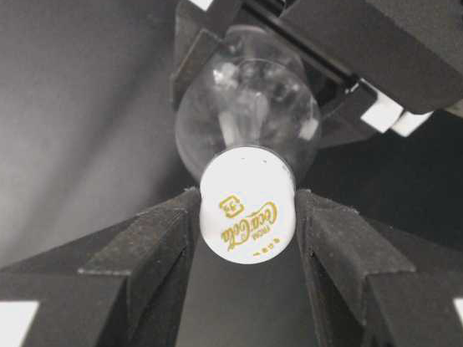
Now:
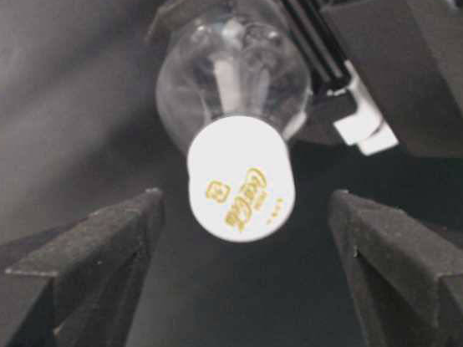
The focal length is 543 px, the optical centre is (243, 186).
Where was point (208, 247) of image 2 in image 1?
[295, 271]
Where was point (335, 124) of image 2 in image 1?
[362, 117]
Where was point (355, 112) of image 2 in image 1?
[376, 100]
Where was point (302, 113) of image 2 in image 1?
[312, 123]
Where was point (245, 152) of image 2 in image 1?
[235, 180]
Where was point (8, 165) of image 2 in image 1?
hidden
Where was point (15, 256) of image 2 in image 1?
on the gripper
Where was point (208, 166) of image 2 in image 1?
[206, 202]
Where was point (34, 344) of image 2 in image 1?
on the gripper
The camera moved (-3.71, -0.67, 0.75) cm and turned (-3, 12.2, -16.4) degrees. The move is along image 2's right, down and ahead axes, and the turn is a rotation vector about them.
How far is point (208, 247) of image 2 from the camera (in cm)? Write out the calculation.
Same point in image 1: (295, 271)
Lens distortion: small
With the camera's turn undone = (295, 271) rotated by (3, -12.2, 16.4) degrees = (158, 238)
Shift in x = 158 - 208 = -50 px
Pixels from centre = 158 - 243 = -85 px
Depth = (focal length * move right - pixels from centre * move ahead) / shift = (543 * (-3.71) - (-85) * 0.75) / (-50) = (-2014.53 - (-63.75)) / (-50) = -1950.78 / (-50) = 39.0 cm
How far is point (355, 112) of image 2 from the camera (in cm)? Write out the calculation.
Same point in image 1: (376, 100)
Lens distortion: small
With the camera's turn undone = (376, 100) rotated by (3, -12.2, 16.4) degrees = (282, 98)
Shift in x = 282 - 355 = -73 px
Pixels from centre = 282 - 243 = 39 px
Depth = (focal length * move right - pixels from centre * move ahead) / shift = (543 * (-3.71) - 39 * 0.75) / (-73) = (-2014.53 - 29.25) / (-73) = -2043.78 / (-73) = 28.0 cm
